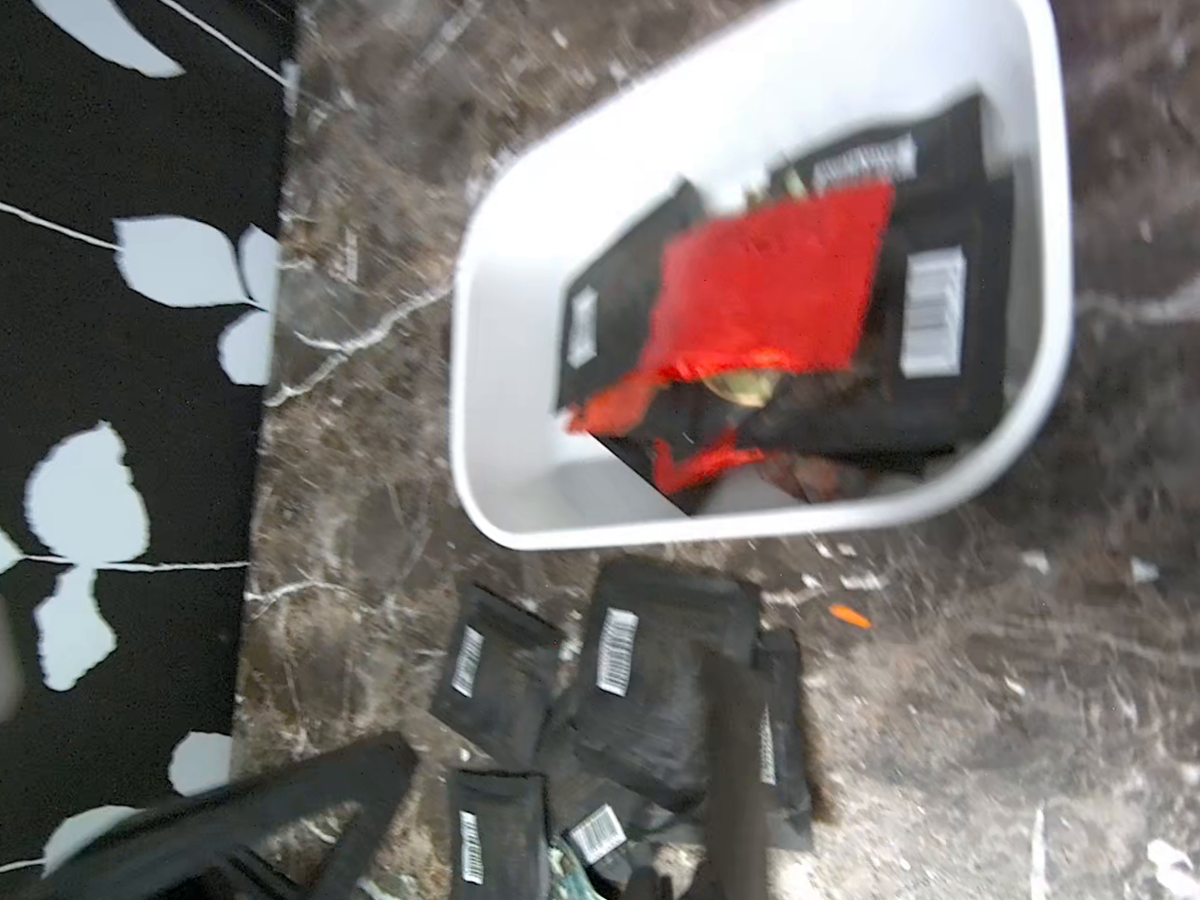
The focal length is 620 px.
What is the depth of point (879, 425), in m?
0.20
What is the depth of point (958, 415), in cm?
18.8
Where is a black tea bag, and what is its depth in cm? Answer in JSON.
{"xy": [499, 896], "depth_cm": 34.0}
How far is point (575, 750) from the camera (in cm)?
31.3
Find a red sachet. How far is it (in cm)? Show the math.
Location: (763, 299)
Opposite edges: (758, 211), (770, 370)
Size in pixels = √((770 − 758)² + (370 − 211)²) = 159 px
Physical size ≈ 5.4 cm
Distance from the camera = focal length × physical size / size in pixels = 620 × 5.4 / 159 = 21.1 cm
